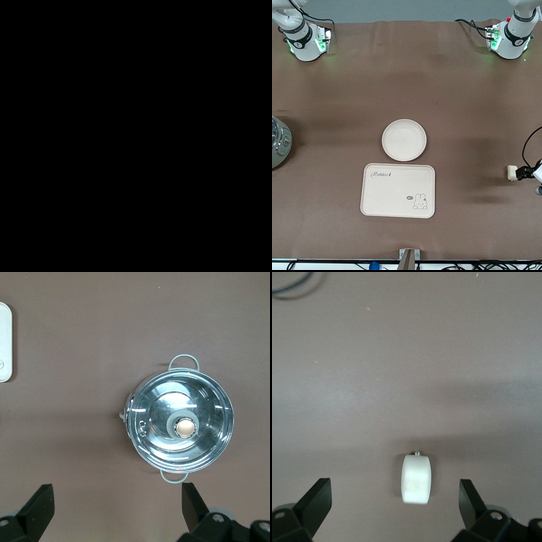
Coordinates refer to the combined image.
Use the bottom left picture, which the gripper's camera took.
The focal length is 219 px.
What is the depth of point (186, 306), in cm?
59.2
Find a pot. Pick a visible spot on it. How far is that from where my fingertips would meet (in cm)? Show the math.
Where the fingertips would meet: at (118, 487), depth ≈ 16.4 cm
Pot: at (181, 420), depth ≈ 45.0 cm
Ahead = object depth - fingertip depth = 45.0 - 16.4 = 28.6 cm
Right of the fingertips ≈ 11.2 cm
Down from the fingertips ≈ -3.3 cm
Total distance = √(ahead² + right² + down²) = √(28.6² + 11.2² + (-3.3)²) = 30.9 cm
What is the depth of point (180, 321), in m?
0.597
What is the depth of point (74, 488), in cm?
66.1
